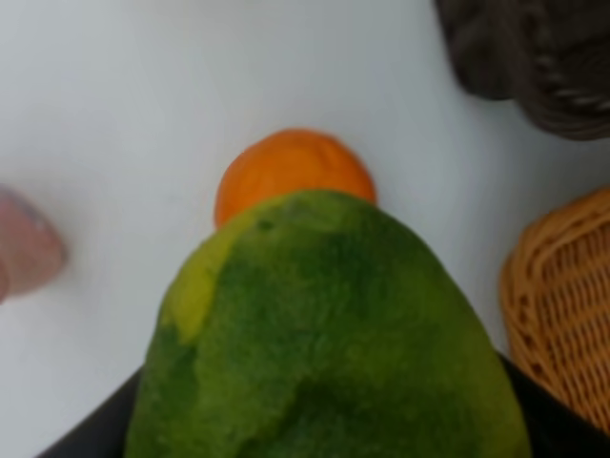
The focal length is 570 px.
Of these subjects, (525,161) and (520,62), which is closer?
(520,62)

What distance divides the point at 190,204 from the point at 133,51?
0.074 meters

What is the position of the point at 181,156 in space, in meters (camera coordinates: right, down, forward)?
(-0.058, -0.037, 0.272)

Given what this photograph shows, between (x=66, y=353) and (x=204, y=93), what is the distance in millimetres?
138

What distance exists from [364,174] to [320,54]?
63 mm

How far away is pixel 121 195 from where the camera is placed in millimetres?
269

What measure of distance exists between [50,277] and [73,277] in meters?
0.010

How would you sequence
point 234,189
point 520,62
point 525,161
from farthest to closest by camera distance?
point 525,161 → point 234,189 → point 520,62

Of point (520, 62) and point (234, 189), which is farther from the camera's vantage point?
point (234, 189)

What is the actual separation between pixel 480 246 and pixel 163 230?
168 mm

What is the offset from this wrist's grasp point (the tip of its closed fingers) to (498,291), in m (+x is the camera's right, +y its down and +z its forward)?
(0.101, 0.001, 0.194)

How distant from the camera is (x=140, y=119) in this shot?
26.7 cm

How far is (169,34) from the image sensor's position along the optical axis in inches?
10.43

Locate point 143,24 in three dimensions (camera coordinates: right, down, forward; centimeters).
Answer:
(-7.3, -9.4, 26.2)

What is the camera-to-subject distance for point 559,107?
207mm

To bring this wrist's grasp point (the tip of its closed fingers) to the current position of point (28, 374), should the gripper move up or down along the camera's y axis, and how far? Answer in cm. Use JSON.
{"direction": "down", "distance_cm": 3.5}

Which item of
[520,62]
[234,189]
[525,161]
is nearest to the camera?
[520,62]

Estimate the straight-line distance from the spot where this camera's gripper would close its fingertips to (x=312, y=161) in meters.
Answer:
0.153

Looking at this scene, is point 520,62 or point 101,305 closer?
point 520,62

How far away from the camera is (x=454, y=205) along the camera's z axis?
30.7 cm

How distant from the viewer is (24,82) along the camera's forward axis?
256 millimetres

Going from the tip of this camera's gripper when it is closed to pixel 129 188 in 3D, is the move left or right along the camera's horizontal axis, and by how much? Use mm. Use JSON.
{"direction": "left", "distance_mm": 86}

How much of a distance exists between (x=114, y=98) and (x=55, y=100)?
0.083ft

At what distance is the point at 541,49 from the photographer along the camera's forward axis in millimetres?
204

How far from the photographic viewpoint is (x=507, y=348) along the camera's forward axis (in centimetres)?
32.1

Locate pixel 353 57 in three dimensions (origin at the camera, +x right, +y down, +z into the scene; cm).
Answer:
(2.4, -8.7, 28.7)

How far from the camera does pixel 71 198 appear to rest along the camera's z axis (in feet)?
0.870
